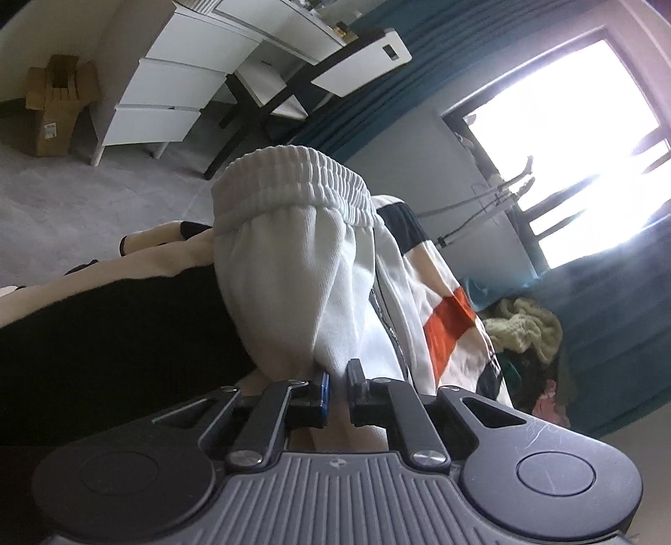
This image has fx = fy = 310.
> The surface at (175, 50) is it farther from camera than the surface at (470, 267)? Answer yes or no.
No.
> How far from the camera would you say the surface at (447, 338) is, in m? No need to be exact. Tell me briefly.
0.5 m or so.
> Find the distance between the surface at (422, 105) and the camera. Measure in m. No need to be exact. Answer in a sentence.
It's roughly 1.5 m from the lens.
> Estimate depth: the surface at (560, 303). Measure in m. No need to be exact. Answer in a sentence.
Its depth is about 1.4 m.
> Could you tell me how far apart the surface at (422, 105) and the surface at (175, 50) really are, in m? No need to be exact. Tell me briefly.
Somewhere around 1.4 m.
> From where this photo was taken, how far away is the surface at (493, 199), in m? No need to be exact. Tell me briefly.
1.5 m.
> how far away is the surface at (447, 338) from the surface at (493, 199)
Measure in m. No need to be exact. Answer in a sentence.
They're about 1.3 m apart.
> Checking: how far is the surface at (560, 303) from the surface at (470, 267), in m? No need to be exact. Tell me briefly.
About 0.6 m, straight-line.
